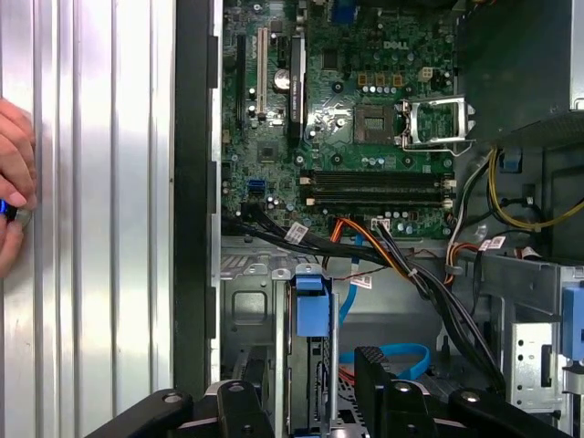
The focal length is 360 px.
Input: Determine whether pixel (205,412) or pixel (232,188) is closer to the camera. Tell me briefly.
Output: Pixel (205,412), by the look of it.
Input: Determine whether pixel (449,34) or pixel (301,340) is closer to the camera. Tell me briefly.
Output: Pixel (301,340), by the look of it.
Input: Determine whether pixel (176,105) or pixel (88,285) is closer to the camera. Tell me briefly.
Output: Pixel (176,105), by the look of it.
